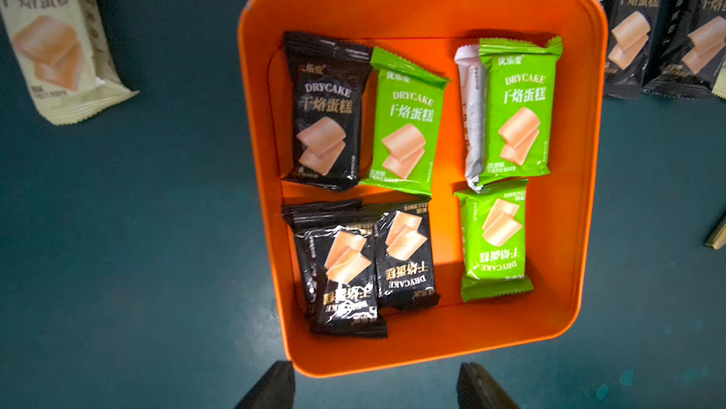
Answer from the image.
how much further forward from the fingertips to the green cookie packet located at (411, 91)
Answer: 0.123m.
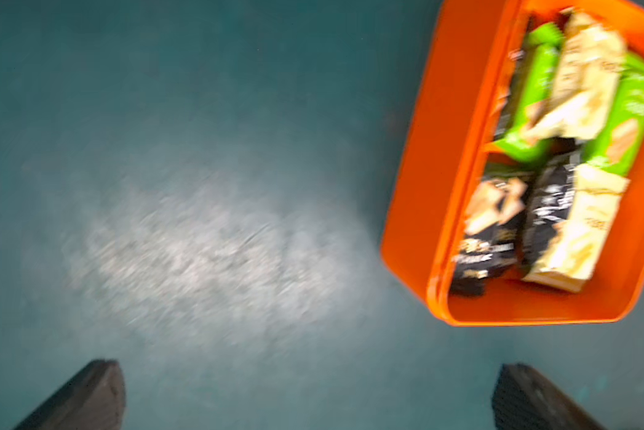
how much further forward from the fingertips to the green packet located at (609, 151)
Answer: 0.195m.
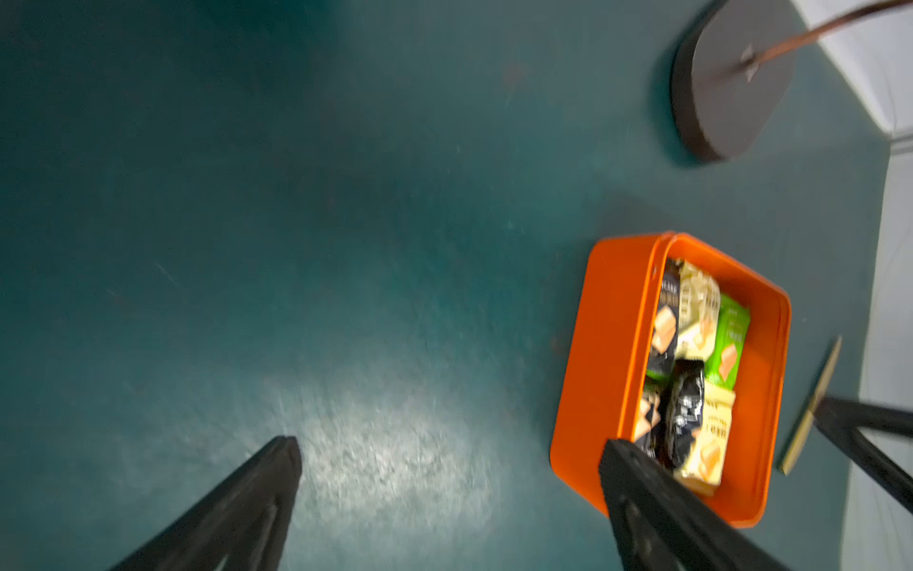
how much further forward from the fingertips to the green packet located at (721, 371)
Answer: 0.153m.
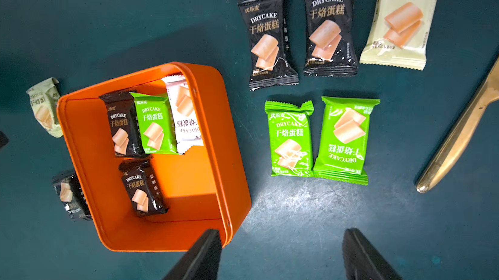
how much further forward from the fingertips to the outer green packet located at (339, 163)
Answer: 0.110m.
